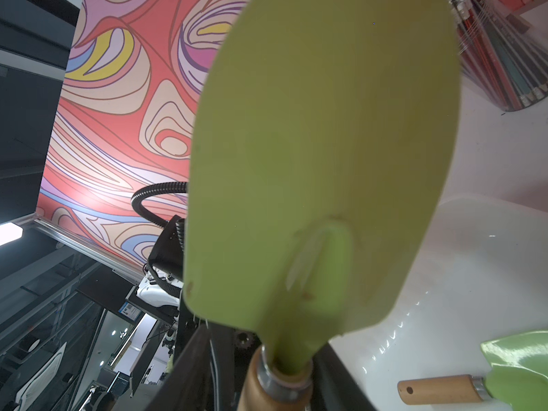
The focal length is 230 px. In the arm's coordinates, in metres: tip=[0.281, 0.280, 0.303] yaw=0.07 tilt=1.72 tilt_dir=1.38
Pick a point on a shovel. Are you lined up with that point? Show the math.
Shovel: at (519, 383)
Going straight down, the gripper lands: below the image
Gap right in the image: about 0.022 m
Gap up in the image: about 0.107 m
Image right, in the arm's axes = (cos(yaw), sin(yaw)) = (cos(0.07), sin(0.07)) = (0.998, 0.070)
Image up, in the arm's axes = (-sin(yaw), cos(yaw)) = (-0.070, 0.998)
Move = gap right * image right + gap up * image up = 0.022 * (0.998, 0.070) + 0.107 * (-0.070, 0.998) = (0.014, 0.108) m
New position = tip + move = (0.281, 0.280) + (0.014, 0.108) = (0.295, 0.388) m
Distance to move = sqrt(0.014^2 + 0.108^2) = 0.109 m
Lined up (within 0.02 m)? 0.109 >= 0.02, so no
